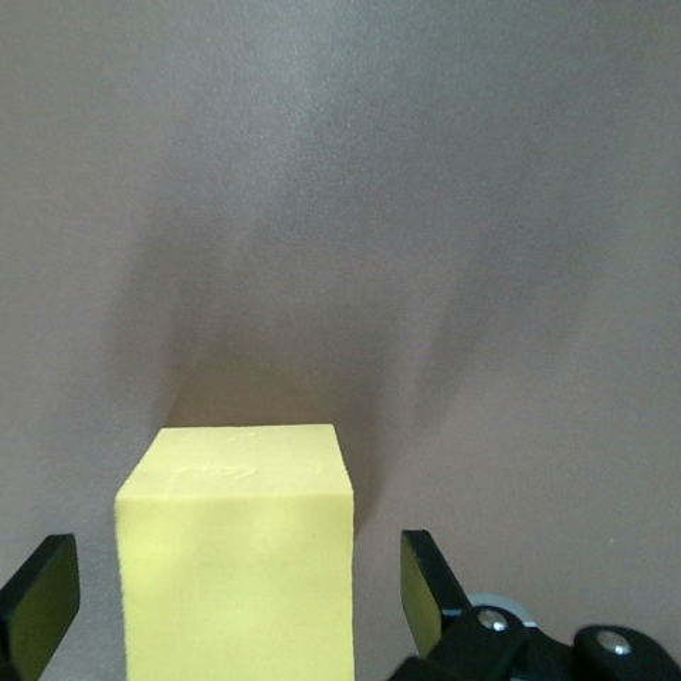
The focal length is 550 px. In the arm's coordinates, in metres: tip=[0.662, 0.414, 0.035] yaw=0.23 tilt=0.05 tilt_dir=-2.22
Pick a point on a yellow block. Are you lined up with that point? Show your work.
Yellow block: pixel (236, 535)
Where the gripper would land: (239, 542)
Error right in the picture ≈ 0.002 m
Error up in the picture ≈ 0.012 m
Picture right, in the arm's axes = (cos(yaw), sin(yaw)) = (cos(0.23), sin(0.23)) = (0.974, 0.228)
Picture up, in the arm's axes = (-sin(yaw), cos(yaw)) = (-0.228, 0.974)
Move = error right × picture right + error up × picture up = 0.002 × (0.974, 0.228) + 0.012 × (-0.228, 0.974) = (-0.001, 0.012) m
Target = tip + move = (0.662, 0.414) + (-0.001, 0.012) = (0.661, 0.426) m
Length of the move = √((-0.001)² + 0.012²) = 0.012 m
Lined up (within 0.02 m)? 0.012 < 0.02, so yes
